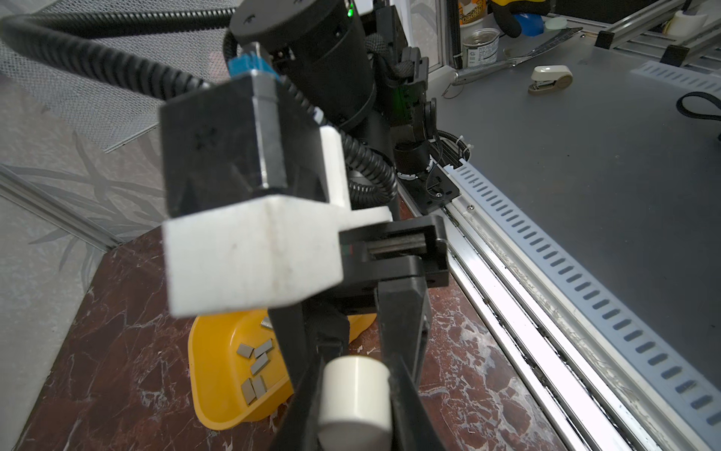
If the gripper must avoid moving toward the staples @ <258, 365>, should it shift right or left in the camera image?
Right.
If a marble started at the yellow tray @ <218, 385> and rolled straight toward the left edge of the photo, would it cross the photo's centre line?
No.
